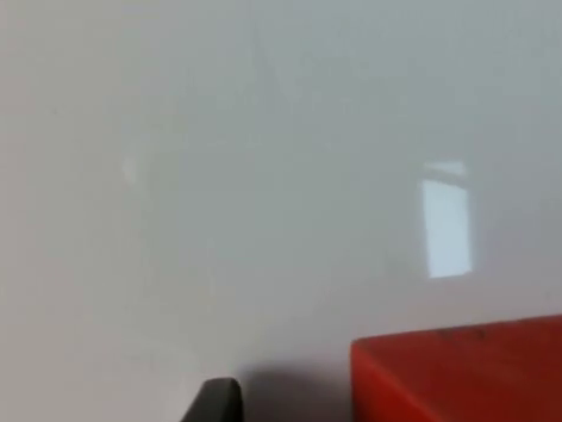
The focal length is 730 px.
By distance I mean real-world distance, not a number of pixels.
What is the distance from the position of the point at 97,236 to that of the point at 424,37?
67mm

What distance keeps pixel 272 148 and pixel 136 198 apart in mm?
25

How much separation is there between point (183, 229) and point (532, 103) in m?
0.07

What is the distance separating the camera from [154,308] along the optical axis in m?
0.13

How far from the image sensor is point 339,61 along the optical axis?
0.13 m

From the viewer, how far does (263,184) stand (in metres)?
0.13

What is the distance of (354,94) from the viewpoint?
0.421 feet

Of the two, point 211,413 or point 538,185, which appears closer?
point 211,413

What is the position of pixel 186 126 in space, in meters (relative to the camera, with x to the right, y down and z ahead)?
(-0.016, -0.015, 0.126)

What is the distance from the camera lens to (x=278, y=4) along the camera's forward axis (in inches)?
5.02

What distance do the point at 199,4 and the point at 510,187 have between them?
6.4 centimetres

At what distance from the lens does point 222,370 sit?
0.13 meters

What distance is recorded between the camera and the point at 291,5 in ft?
0.42

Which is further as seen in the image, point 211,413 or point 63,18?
point 63,18

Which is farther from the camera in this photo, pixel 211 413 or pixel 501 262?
pixel 501 262

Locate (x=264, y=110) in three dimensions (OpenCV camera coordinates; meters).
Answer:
(-0.003, -0.017, 0.127)

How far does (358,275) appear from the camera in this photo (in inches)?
5.06

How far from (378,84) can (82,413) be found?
77mm

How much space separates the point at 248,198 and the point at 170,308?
0.02 m

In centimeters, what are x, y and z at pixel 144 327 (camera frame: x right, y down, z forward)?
(-2.4, 2.0, 12.6)

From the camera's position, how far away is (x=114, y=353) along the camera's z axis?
0.413ft
